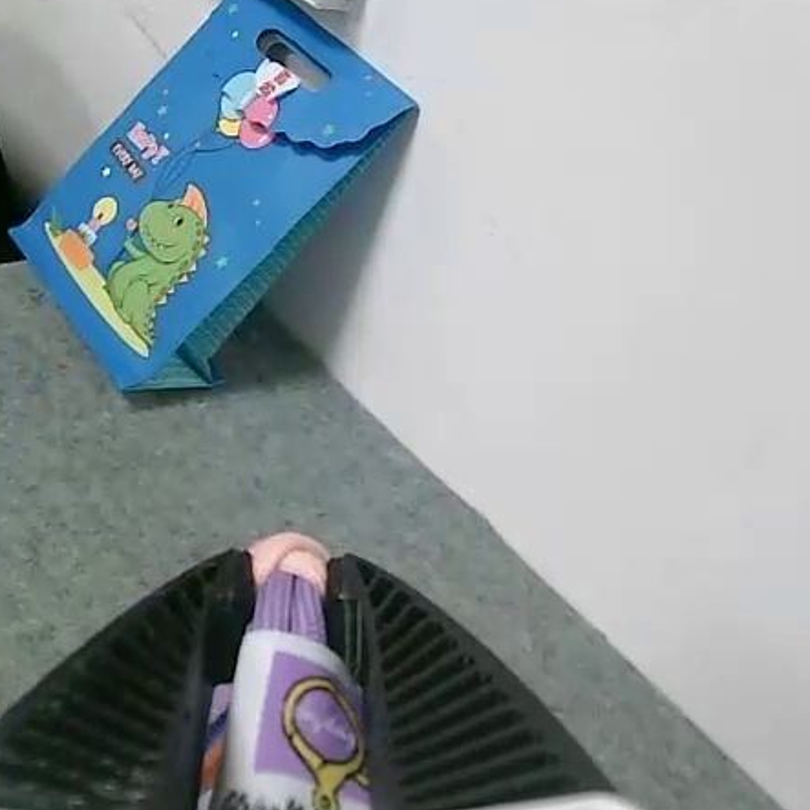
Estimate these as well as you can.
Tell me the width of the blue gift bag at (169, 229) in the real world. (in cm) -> The blue gift bag at (169, 229): about 26.8 cm.
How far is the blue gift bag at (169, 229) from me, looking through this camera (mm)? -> It's 571 mm away.
